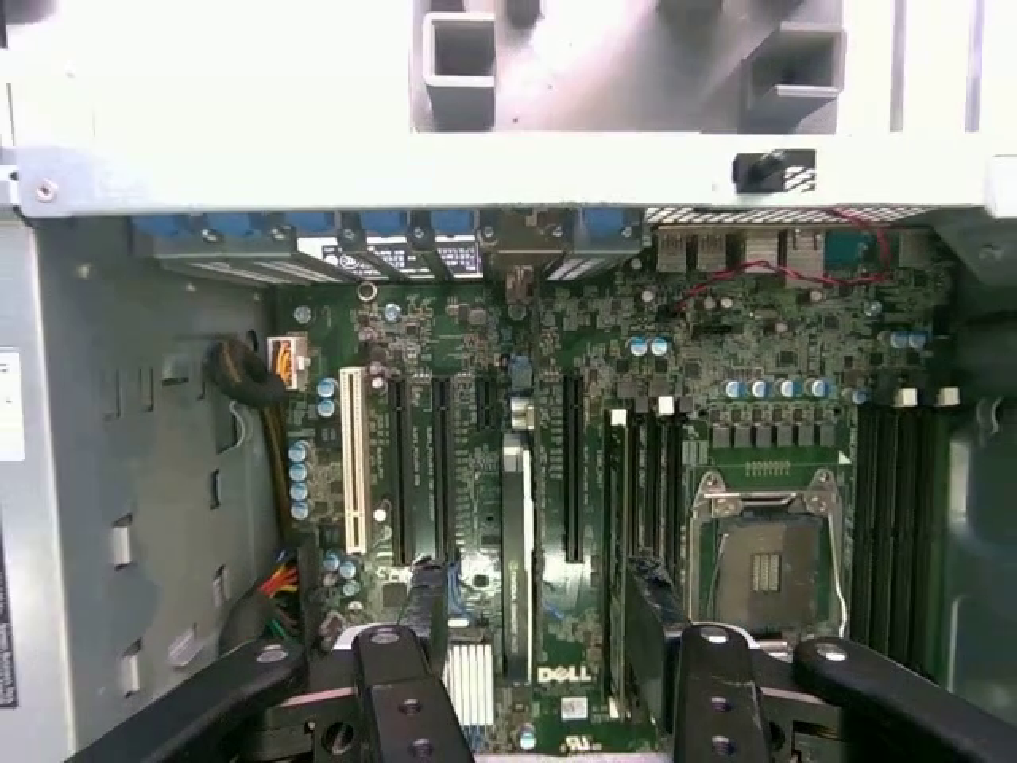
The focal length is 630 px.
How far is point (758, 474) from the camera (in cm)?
30.3
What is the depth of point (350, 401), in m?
0.28
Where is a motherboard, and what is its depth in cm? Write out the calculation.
Location: (658, 409)
Edges: (293, 519), (857, 472)
Size in pixels = √((857 - 293)² + (519 - 472)²) = 566 px
Actual size ≈ 27.3 cm
Distance = focal length · actual size / size in pixels = 630 · 27.3 / 566 = 30.4 cm
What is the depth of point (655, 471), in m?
0.30
